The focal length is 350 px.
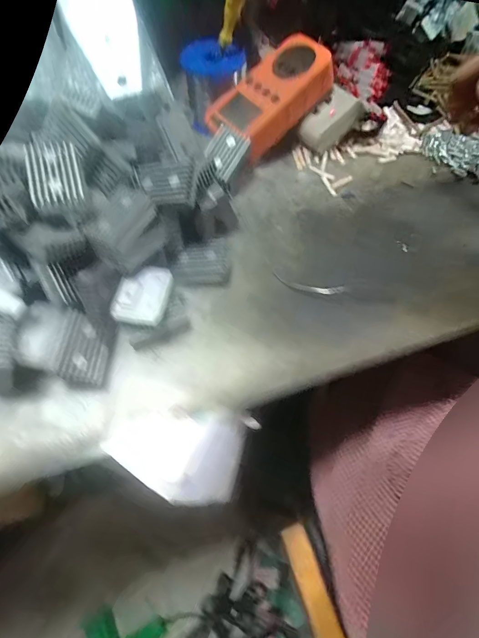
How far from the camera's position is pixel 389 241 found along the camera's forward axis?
0.313 meters

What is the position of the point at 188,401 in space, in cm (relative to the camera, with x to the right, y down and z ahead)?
(-3.5, 5.6, 24.0)

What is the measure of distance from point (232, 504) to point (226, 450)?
73.3cm

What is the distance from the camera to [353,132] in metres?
0.377

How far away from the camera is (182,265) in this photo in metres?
0.284

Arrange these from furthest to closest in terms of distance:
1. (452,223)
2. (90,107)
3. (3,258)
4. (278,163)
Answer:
1. (278,163)
2. (452,223)
3. (90,107)
4. (3,258)

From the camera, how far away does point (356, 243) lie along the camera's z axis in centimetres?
31.4

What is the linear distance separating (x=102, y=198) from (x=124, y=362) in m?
0.118

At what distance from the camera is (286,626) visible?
2.564 ft

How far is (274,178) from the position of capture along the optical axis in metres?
0.358

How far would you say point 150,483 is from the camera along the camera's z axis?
226 mm

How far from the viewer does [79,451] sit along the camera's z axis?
0.738 ft

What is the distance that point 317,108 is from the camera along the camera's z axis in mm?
355

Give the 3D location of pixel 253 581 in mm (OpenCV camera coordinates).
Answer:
(34, 617, 826)

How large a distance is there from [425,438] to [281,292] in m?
0.234

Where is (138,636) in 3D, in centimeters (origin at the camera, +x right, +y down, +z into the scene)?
(-21.1, 66.3, 73.3)

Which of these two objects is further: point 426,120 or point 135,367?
point 426,120

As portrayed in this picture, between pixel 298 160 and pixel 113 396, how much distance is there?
29.5 cm

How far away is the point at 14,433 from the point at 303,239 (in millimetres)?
265

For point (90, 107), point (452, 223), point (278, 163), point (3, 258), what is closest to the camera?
point (3, 258)

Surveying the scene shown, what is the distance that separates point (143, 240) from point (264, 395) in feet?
0.459

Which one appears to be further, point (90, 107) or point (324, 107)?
point (324, 107)

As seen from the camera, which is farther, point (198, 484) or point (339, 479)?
point (339, 479)
